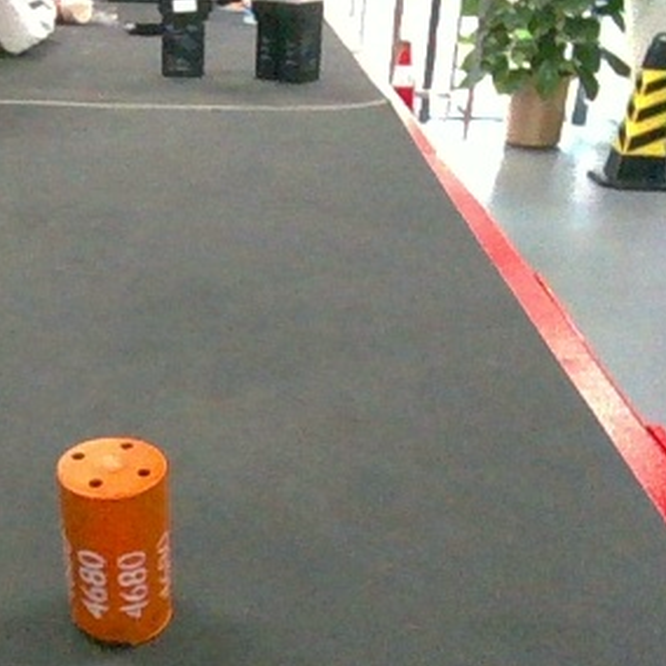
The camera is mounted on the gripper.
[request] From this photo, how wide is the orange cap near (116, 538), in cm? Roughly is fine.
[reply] Looks like 4 centimeters.
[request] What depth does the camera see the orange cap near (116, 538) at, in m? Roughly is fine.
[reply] The depth is 0.37 meters.
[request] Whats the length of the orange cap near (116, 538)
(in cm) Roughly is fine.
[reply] About 9 centimeters.
